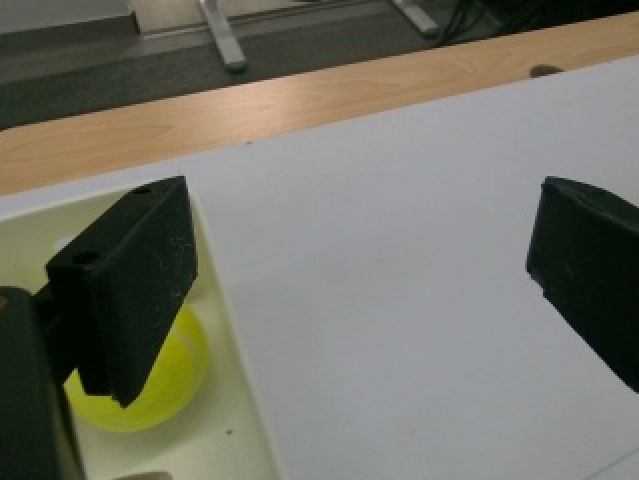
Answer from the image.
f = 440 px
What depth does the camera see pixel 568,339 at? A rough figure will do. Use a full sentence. The distance from the camera to pixel 568,339 is 27 cm.
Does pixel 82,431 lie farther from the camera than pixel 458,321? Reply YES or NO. NO
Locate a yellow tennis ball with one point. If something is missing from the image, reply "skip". 176,375
